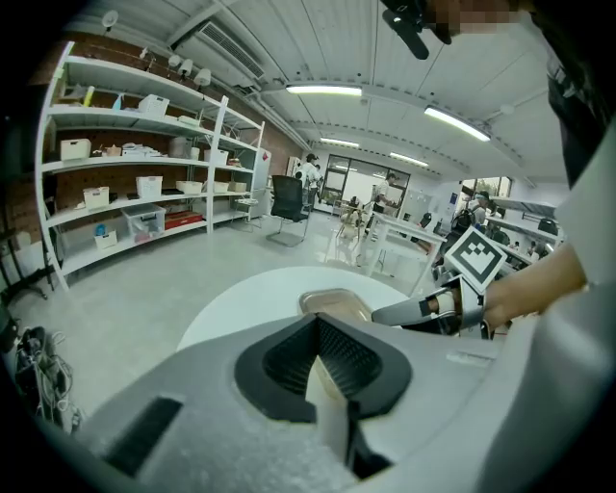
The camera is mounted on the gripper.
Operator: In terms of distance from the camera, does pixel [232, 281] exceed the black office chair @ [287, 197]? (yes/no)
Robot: No.
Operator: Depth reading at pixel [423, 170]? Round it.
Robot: Approx. 4.1 metres.
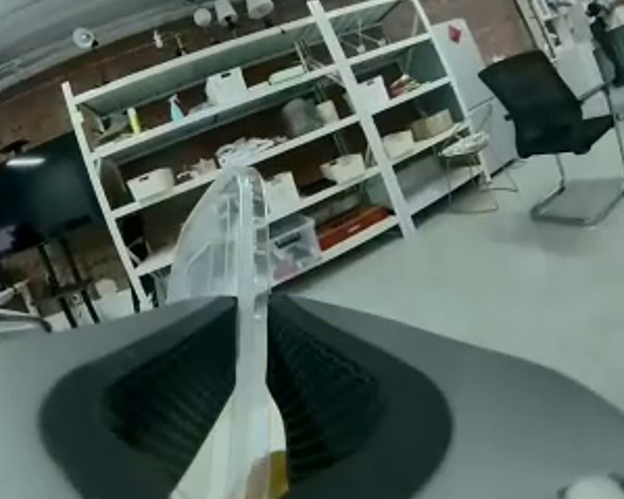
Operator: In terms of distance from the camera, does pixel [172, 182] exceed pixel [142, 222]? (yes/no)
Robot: No.
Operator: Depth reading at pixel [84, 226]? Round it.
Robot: Approx. 1.9 metres.
